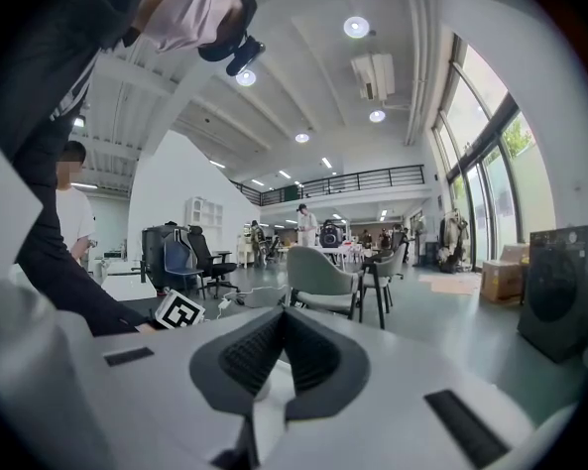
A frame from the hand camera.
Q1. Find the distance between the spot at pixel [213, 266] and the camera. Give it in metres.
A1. 2.08

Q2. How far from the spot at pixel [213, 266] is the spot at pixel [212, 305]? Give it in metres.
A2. 0.60

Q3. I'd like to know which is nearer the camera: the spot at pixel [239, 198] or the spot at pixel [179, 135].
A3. spot at pixel [179, 135]

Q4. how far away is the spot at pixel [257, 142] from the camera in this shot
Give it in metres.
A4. 6.35

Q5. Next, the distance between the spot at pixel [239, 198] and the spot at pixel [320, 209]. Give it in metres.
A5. 3.47

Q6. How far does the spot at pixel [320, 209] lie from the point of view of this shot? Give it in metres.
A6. 6.50

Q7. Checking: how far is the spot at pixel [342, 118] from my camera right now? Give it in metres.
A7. 5.15

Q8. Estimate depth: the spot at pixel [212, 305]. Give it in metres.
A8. 1.76

